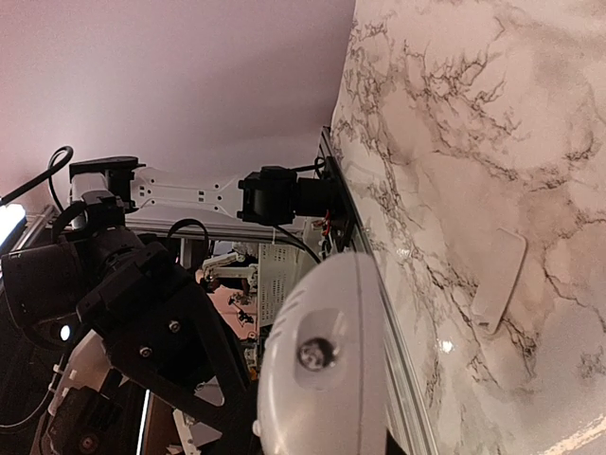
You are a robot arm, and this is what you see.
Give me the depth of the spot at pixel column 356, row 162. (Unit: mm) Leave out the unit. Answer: 449
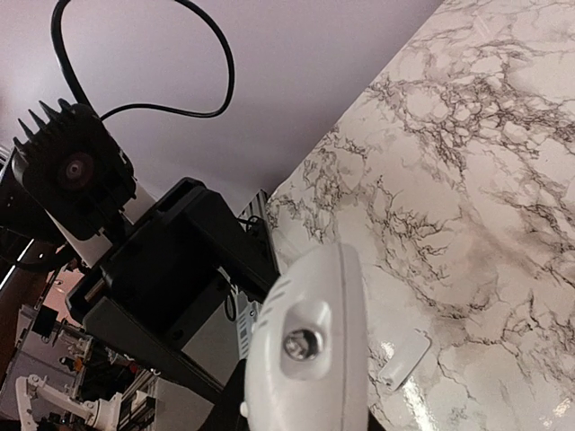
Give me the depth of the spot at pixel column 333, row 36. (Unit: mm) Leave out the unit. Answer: 590
